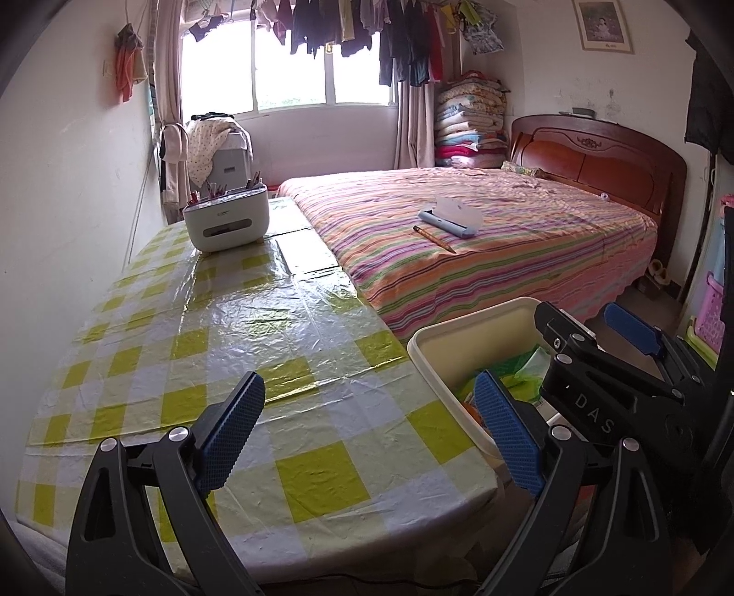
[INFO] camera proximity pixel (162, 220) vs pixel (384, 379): pixel (384, 379)
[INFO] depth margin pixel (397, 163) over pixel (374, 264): 232 cm
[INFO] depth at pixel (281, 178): 255 cm
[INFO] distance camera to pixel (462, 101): 214 cm
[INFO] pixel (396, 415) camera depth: 22 cm
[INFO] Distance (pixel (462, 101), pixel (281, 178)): 196 cm
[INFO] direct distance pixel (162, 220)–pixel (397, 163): 238 cm
